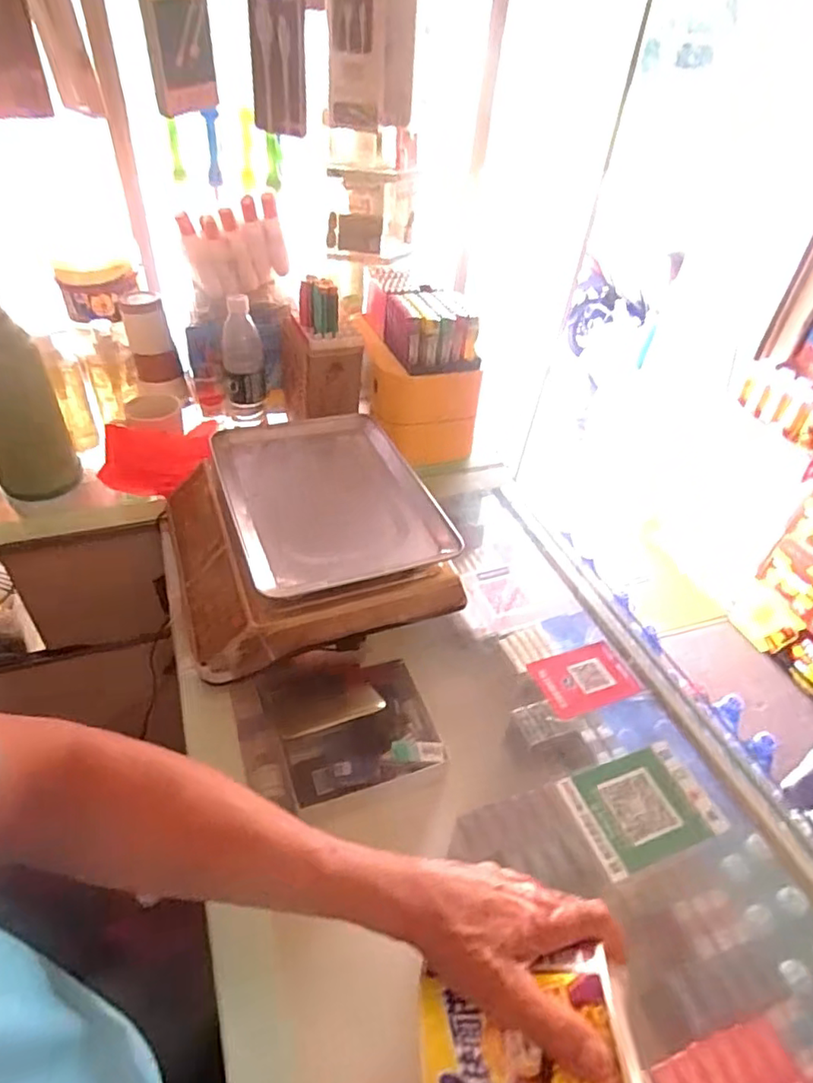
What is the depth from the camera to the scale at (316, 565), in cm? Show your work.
Edges: (186, 625), (462, 538)
Real span parallel to the image plane ≈ 36.5 cm
Span in pixels = √((462 − 186)² + (625 − 538)²) = 289 px
Focal length ≈ 590 px
Distance = focal length × real span ÷ span in pixels = 590 × 36.5 ÷ 289 = 74.5 cm
